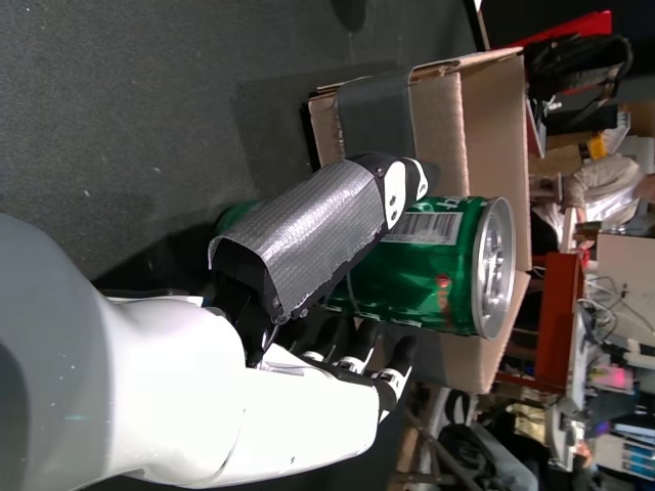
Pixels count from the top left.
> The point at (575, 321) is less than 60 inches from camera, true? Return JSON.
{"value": true}
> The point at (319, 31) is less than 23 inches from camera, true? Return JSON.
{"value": true}
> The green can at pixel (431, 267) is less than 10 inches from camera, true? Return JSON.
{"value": true}
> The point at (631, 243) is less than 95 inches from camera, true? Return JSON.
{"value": true}
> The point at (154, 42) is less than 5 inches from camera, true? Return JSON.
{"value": false}
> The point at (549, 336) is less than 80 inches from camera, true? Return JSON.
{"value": true}
